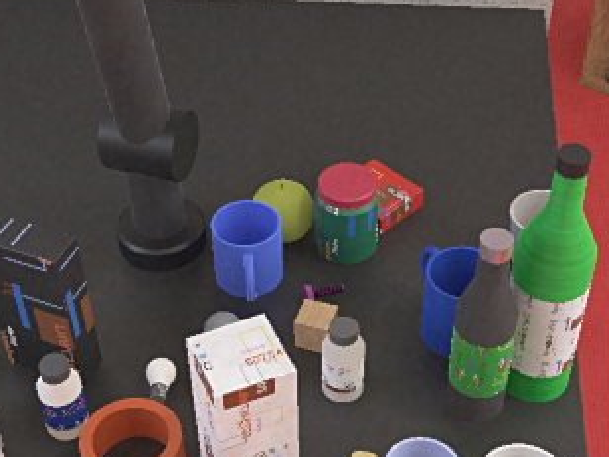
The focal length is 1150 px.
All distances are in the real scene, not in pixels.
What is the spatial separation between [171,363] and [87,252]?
0.232 m

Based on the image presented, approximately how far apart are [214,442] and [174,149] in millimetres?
352

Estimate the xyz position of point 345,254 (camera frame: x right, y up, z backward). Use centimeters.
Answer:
(4.7, -3.0, -134.0)

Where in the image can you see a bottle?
(552, 283)

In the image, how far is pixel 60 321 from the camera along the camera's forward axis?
1.159 metres

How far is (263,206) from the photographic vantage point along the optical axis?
51.99 inches

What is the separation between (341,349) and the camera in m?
1.160

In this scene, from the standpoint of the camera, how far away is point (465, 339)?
43.77 inches

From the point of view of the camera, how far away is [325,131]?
1544 millimetres

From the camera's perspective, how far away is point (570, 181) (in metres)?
1.031

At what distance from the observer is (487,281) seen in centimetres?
106.9

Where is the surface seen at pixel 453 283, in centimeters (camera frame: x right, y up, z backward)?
(16.5, -6.1, -127.6)

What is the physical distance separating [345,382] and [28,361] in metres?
0.343

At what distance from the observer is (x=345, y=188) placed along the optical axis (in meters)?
1.301
